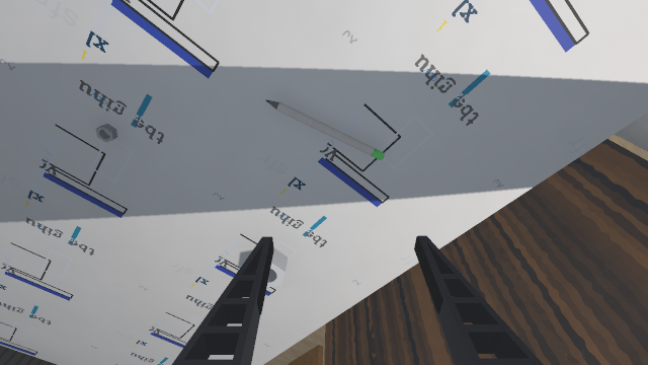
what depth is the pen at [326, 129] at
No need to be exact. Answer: ~243 millimeters.
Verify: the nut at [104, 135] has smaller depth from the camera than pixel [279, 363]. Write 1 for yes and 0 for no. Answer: 1
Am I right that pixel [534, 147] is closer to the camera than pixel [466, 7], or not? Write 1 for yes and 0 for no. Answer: 0
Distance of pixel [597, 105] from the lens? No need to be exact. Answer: ~233 millimeters.
